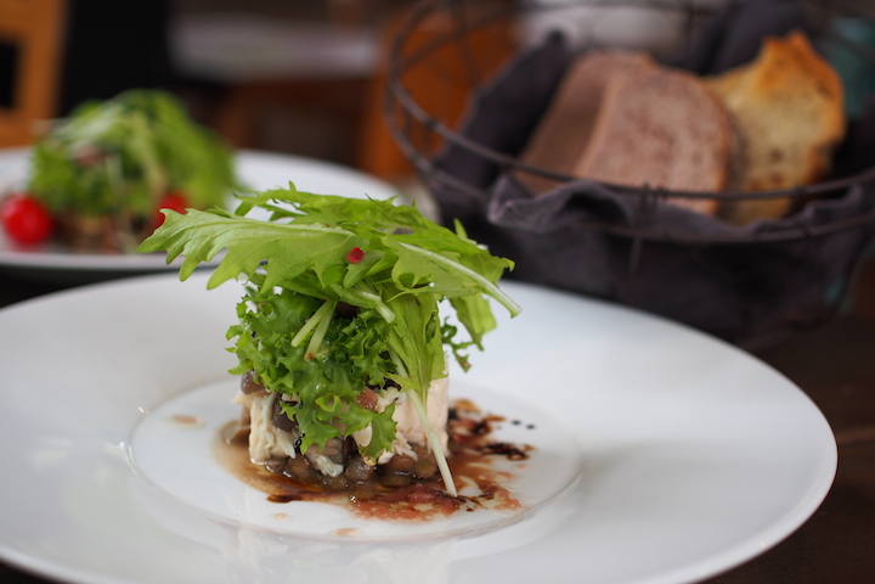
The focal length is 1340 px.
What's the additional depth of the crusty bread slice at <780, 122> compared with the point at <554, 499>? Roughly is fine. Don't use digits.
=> One hundred seventy-three millimetres.
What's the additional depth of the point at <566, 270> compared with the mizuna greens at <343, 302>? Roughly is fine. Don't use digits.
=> One hundred six millimetres.
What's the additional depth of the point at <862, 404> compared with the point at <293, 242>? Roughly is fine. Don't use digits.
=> Eighty-nine millimetres.
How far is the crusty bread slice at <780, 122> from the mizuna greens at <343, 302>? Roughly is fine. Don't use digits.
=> Two hundred fifty-three millimetres.
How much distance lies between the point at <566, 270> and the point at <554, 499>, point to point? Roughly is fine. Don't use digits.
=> One hundred thirty-seven millimetres.
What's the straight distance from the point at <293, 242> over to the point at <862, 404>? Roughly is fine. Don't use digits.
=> Two hundred twenty-five millimetres.
